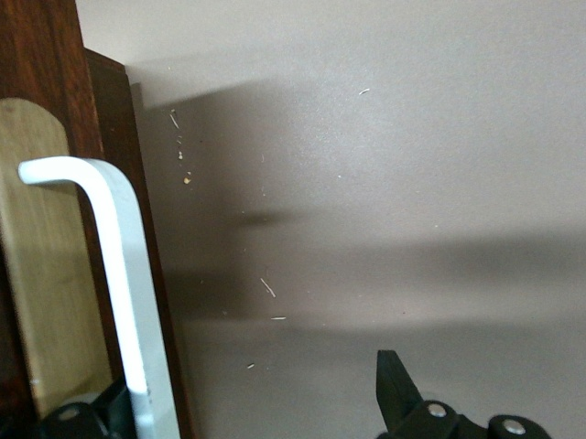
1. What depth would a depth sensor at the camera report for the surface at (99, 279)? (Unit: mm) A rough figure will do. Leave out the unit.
143
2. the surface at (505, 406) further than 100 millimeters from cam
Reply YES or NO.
YES
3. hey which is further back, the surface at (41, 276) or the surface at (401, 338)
surface at (401, 338)
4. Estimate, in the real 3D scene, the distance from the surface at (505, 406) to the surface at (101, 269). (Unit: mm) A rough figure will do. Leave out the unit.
251
